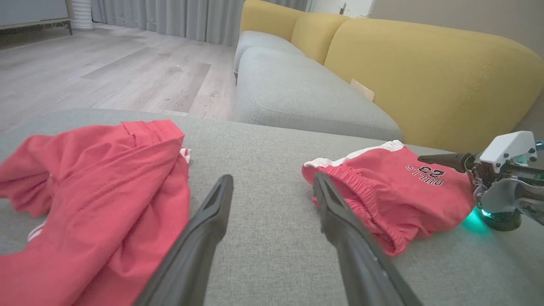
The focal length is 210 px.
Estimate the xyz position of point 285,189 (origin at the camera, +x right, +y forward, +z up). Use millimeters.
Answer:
(16, 258, -34)

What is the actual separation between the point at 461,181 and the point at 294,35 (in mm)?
2527

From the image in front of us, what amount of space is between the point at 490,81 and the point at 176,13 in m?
3.622

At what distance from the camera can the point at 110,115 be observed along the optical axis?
35.5 centimetres

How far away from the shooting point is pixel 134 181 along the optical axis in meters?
0.137

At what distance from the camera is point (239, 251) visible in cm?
18.4

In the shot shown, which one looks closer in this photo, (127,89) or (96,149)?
(96,149)

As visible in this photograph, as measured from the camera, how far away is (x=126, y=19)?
2862mm

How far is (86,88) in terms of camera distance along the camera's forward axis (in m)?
1.160

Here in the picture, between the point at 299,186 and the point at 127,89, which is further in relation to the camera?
the point at 127,89

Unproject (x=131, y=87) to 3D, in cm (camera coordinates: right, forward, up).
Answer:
(-89.4, 129.5, 47.8)

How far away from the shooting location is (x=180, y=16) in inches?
115.47

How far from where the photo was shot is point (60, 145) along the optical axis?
140 millimetres

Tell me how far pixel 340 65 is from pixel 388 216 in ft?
4.309

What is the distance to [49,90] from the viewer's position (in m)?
1.063

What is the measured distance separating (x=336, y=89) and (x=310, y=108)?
26.2 centimetres

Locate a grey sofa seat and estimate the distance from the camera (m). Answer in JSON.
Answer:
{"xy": [289, 93], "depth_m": 0.670}

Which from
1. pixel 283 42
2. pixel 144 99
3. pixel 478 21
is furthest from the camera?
pixel 283 42
